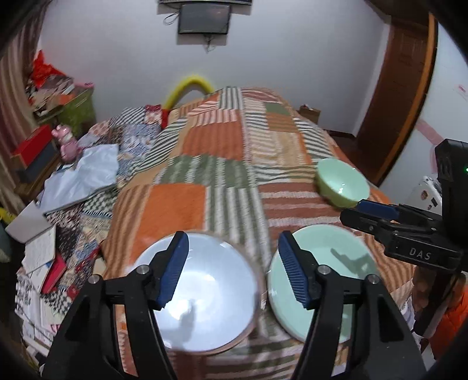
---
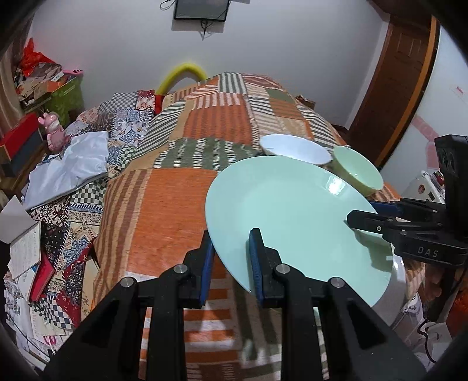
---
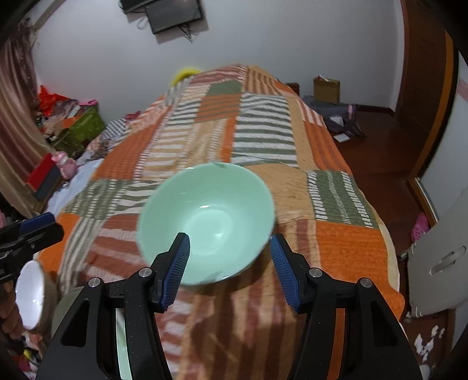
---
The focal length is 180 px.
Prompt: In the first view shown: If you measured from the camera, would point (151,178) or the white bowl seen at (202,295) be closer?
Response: white bowl seen at (202,295)

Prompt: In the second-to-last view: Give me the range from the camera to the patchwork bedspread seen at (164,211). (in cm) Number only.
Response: 23.2

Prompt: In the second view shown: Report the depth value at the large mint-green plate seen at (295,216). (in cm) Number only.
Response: 15.6

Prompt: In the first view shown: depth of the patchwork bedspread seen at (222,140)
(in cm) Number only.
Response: 48.2

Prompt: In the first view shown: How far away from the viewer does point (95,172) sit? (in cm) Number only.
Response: 53.1

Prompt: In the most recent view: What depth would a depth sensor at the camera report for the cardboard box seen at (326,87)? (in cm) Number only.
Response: 99.8

